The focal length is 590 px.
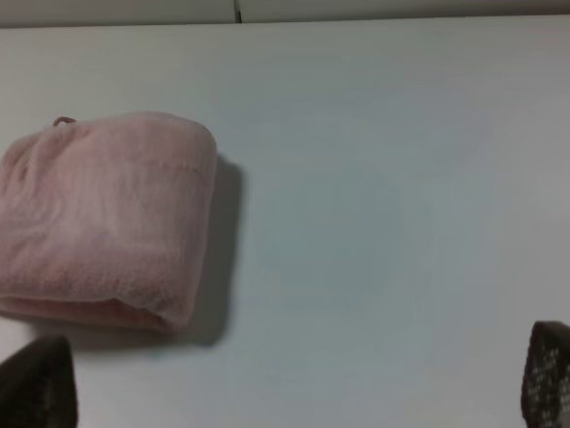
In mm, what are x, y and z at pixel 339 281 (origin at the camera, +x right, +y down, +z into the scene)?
(40, 50, 436)

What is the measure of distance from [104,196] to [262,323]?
14.5cm

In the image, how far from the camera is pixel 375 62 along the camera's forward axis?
1.992 feet

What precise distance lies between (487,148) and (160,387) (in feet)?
1.110

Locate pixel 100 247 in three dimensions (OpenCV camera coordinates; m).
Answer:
(-0.122, 0.022, 0.391)

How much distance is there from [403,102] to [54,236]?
0.339 meters

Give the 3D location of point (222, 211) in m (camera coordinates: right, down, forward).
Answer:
(-0.052, -0.002, 0.483)

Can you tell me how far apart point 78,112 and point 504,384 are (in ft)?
1.434

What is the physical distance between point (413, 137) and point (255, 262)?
0.193m

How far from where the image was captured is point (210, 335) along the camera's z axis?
1.346ft

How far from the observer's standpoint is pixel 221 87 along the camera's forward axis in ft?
1.925

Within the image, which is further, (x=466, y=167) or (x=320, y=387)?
(x=466, y=167)

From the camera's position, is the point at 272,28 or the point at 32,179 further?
the point at 272,28

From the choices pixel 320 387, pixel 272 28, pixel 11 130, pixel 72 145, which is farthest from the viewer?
pixel 272 28

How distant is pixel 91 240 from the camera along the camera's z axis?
0.393 m

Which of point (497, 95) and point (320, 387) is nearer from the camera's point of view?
point (320, 387)

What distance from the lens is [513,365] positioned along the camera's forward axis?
389 mm

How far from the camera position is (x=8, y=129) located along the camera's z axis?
1.818 ft

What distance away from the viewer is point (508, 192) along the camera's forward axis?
19.18 inches

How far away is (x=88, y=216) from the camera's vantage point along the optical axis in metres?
0.408

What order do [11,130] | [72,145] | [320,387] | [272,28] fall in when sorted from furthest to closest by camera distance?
[272,28], [11,130], [72,145], [320,387]

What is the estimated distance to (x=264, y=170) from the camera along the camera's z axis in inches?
20.13

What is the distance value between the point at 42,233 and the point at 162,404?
13.8 centimetres
